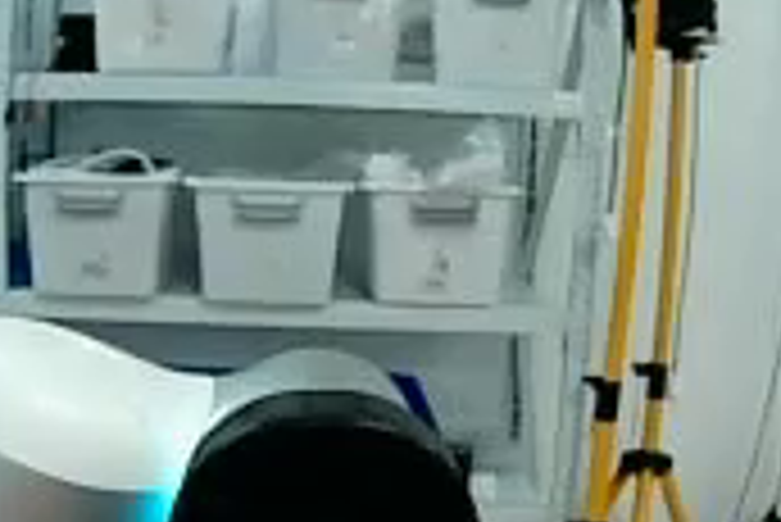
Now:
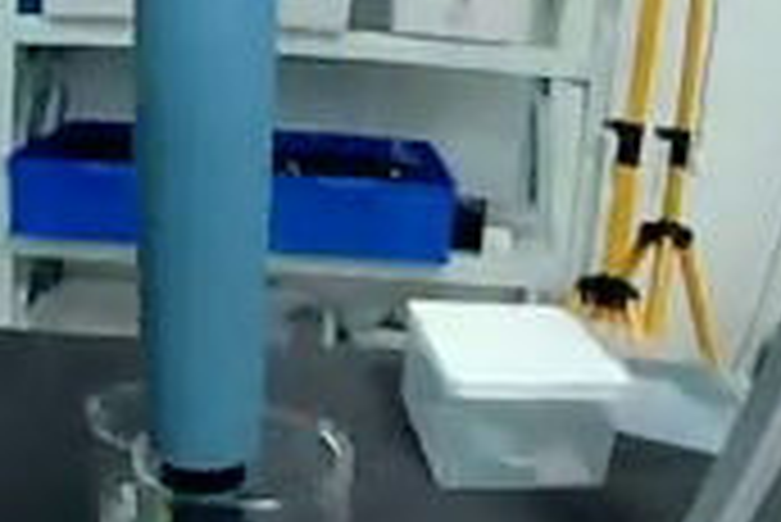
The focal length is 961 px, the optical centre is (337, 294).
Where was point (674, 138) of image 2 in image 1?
[651, 372]
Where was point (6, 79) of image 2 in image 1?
hidden
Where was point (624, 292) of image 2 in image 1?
out of view
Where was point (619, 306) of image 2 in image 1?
out of view
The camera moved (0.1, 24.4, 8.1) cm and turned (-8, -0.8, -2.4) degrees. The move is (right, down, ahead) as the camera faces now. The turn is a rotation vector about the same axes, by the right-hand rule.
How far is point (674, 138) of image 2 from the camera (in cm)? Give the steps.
In image 1: (651, 372)
Lens distortion: too large to triangulate
Depth ≈ 189.1 cm
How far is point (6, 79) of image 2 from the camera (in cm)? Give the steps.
In image 1: hidden, so can't triangulate
Depth ≈ 172.2 cm
